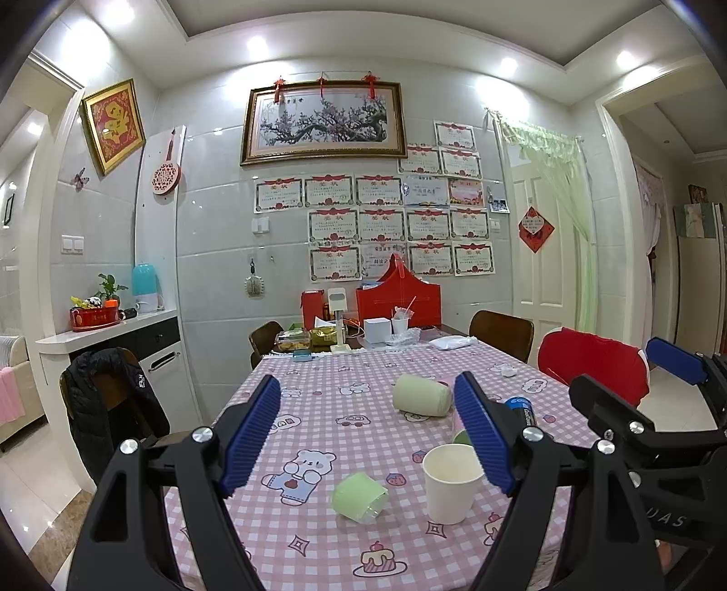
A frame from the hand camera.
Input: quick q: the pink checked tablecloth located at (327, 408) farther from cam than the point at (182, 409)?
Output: nope
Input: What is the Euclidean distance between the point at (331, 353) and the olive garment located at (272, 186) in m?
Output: no olive garment visible
